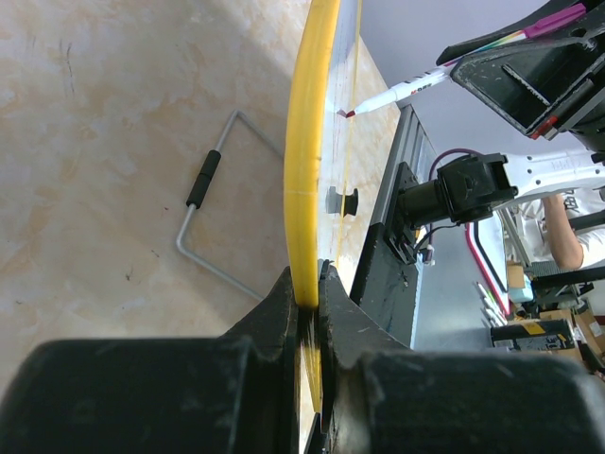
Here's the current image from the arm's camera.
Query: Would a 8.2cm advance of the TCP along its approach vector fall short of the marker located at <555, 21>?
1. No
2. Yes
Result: 2. Yes
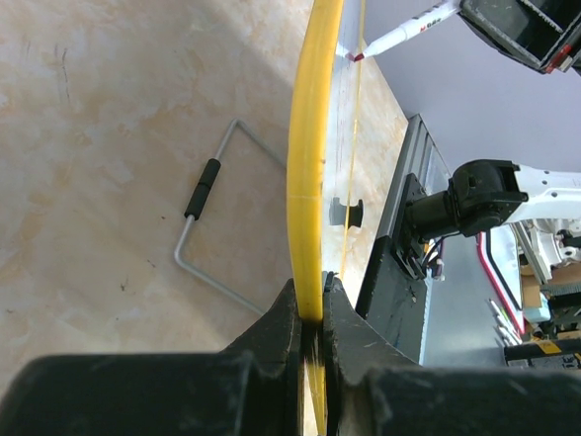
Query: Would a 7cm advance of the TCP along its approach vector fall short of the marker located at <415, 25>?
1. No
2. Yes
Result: 2. Yes
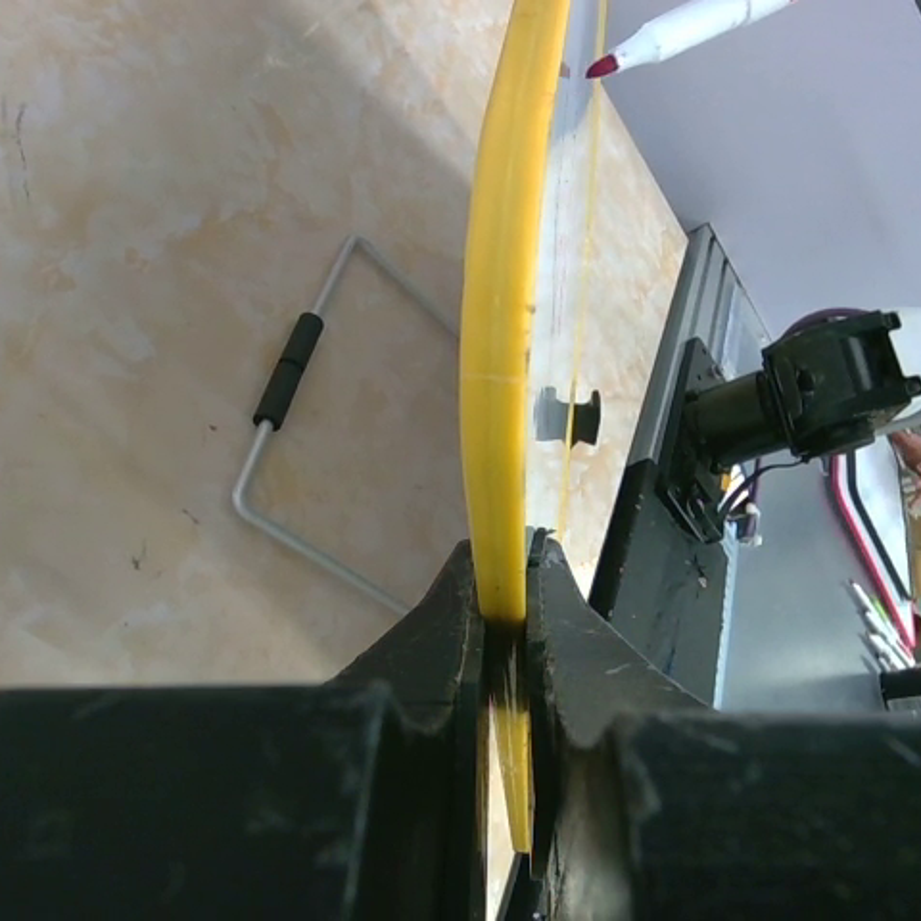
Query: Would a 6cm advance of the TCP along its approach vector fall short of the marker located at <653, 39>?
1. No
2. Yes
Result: 2. Yes
